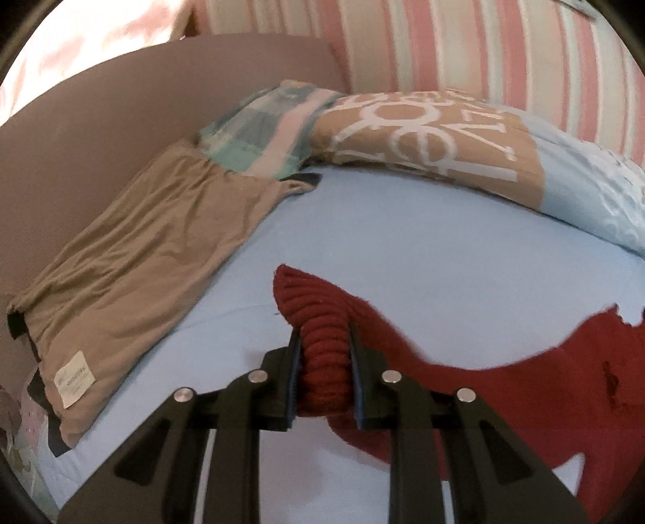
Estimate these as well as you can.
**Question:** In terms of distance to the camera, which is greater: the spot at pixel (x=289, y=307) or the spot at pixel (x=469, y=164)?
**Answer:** spot at pixel (x=469, y=164)

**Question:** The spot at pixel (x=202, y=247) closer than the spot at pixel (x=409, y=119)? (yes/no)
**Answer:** Yes

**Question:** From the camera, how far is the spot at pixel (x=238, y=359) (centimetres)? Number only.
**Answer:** 26

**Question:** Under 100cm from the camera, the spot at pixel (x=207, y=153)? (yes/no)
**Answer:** Yes

